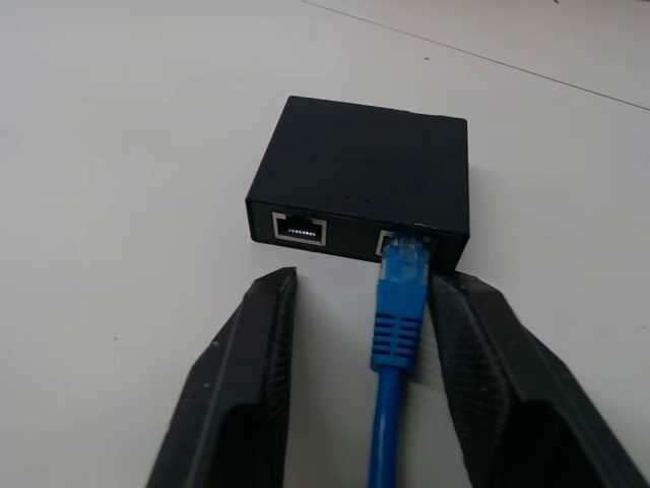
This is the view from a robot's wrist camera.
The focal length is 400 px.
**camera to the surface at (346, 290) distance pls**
105 millimetres

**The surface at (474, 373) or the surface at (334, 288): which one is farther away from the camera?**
the surface at (334, 288)

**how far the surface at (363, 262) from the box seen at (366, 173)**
27 millimetres

